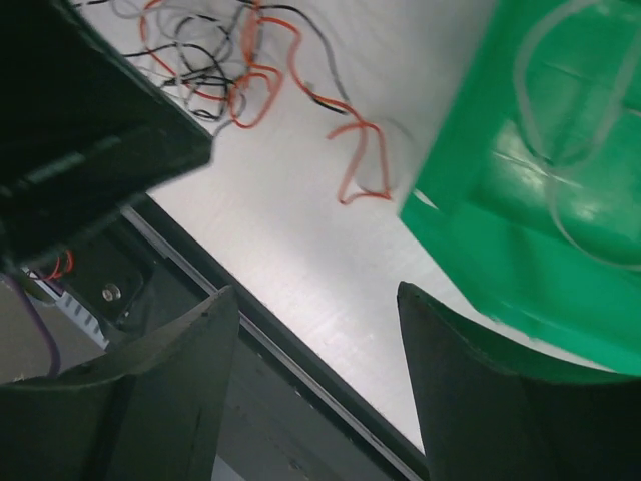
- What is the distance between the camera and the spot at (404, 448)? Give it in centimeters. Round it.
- 29 centimetres.
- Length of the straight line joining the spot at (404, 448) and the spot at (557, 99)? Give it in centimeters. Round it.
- 25 centimetres.
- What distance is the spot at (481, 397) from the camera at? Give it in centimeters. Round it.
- 7 centimetres.
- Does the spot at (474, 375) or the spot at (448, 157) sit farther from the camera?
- The spot at (448, 157).
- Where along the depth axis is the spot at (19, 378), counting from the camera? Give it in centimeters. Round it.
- 42 centimetres.
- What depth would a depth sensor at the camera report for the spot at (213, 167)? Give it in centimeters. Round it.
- 24 centimetres.
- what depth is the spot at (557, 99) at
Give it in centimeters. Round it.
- 17 centimetres.
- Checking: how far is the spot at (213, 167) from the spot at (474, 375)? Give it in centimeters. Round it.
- 21 centimetres.
